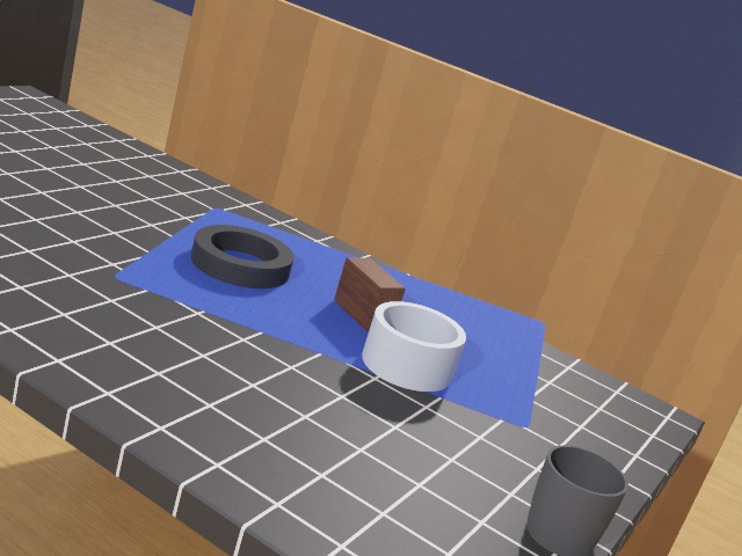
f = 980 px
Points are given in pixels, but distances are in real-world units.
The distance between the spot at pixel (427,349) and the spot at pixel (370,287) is 4.9 inches.
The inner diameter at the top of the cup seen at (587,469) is 2.3 inches.
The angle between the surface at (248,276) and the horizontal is 90 degrees.
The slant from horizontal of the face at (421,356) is 90 degrees.
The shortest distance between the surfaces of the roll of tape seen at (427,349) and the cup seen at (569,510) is 6.9 inches.
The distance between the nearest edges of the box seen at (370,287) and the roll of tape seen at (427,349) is 0.8 inches.
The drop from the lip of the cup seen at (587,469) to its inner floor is 2.4 inches.
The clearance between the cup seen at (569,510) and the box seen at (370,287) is 11.3 inches.
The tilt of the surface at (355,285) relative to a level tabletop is 90 degrees.
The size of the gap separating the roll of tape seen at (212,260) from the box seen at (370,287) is 2.2 inches.
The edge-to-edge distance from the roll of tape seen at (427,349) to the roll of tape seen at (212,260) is 5.3 inches.
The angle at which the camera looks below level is 22 degrees.
